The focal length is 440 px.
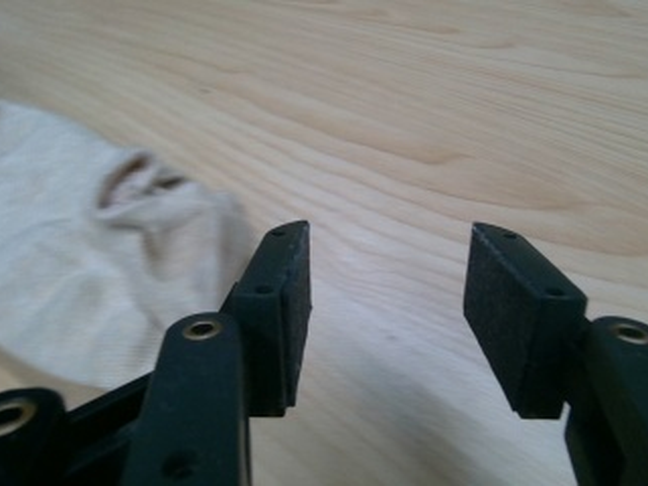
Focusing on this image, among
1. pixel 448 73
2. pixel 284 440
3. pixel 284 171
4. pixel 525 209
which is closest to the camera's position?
pixel 284 440

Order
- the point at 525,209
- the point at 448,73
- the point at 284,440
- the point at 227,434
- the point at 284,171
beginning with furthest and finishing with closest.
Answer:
1. the point at 448,73
2. the point at 284,171
3. the point at 525,209
4. the point at 284,440
5. the point at 227,434

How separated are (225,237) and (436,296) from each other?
81mm

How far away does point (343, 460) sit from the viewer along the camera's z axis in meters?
0.117

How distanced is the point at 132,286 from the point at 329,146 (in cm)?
9.8

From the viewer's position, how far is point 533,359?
0.239 feet

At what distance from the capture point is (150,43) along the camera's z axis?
27.0 centimetres

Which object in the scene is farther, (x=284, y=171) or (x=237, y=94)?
(x=237, y=94)

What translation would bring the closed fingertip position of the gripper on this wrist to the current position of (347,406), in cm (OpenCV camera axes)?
(-1.0, 4.0, 1.4)

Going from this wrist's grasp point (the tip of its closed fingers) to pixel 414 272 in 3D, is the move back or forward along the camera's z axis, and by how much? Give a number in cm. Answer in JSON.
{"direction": "forward", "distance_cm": 4.0}

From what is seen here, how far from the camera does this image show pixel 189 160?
20.0cm

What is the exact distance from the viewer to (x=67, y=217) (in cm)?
17.8

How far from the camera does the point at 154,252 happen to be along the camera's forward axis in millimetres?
169

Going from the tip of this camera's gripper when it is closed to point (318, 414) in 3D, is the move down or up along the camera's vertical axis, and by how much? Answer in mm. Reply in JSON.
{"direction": "down", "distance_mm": 42}

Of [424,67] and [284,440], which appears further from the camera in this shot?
[424,67]

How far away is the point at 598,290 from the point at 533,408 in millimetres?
84

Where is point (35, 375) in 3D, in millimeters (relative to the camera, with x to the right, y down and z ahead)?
(-90, 41, 143)

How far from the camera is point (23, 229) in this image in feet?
0.580

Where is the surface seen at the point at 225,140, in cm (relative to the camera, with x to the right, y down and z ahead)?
(-4.5, -4.7, 20.6)

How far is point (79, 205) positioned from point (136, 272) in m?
0.042

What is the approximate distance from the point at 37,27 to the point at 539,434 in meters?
0.359

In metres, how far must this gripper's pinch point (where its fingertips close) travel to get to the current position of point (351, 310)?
0.037

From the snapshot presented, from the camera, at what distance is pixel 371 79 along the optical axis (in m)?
0.225

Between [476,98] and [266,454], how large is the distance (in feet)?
0.586

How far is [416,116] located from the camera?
203 mm

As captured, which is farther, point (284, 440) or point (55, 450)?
point (284, 440)

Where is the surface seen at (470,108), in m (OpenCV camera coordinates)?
(0.070, -0.064, 0.204)
